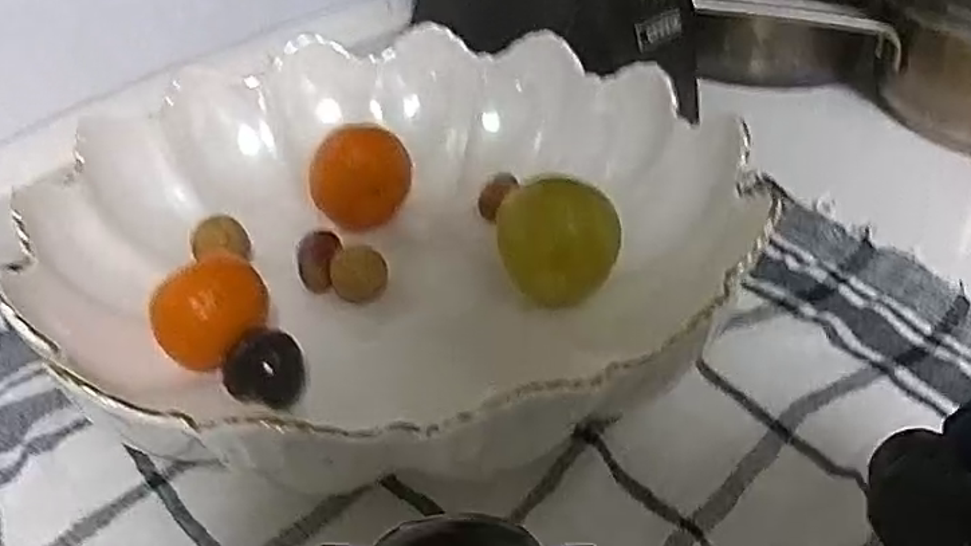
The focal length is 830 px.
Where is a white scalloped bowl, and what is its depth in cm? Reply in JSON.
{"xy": [445, 376], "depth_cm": 29.8}
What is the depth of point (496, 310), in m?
0.32
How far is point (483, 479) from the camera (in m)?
0.27
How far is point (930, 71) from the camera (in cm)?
42.9
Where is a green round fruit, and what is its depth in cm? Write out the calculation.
Pixel: (557, 231)
Edge pixels: (557, 176), (557, 307)
Span in pixels = 307 - 176 = 131 px
Physical span ~ 4.9 cm
Depth = focal length * physical span / span in pixels = 830 * 4.9 / 131 = 31.0 cm
